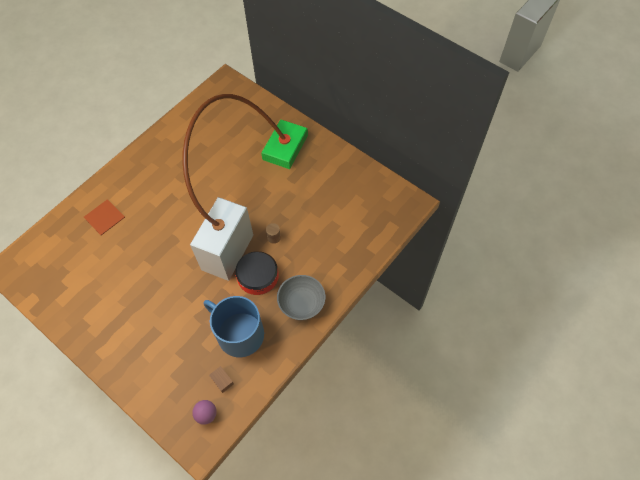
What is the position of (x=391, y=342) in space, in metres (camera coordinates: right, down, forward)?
(0.243, 0.349, 2.025)

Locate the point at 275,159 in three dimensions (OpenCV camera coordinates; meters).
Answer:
(-0.099, -0.180, 1.329)

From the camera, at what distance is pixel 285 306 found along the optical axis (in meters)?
1.177

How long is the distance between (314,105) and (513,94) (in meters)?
1.306

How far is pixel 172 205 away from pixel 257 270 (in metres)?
0.267

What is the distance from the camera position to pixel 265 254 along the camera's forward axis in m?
1.205

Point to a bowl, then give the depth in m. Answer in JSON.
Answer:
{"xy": [301, 297], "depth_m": 1.193}

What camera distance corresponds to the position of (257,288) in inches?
46.16

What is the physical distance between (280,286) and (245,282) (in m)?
0.070

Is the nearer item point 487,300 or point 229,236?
point 229,236

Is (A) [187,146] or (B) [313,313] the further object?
(B) [313,313]

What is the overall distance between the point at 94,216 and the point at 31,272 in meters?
0.170

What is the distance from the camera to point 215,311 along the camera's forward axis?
3.621 feet

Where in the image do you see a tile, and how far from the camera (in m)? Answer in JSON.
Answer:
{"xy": [104, 217], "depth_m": 1.288}

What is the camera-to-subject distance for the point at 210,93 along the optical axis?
1452 mm

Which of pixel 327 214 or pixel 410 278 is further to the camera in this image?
pixel 410 278

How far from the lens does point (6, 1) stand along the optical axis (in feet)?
9.324

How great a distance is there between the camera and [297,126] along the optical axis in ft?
4.465

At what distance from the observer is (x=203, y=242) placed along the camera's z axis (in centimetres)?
112.6
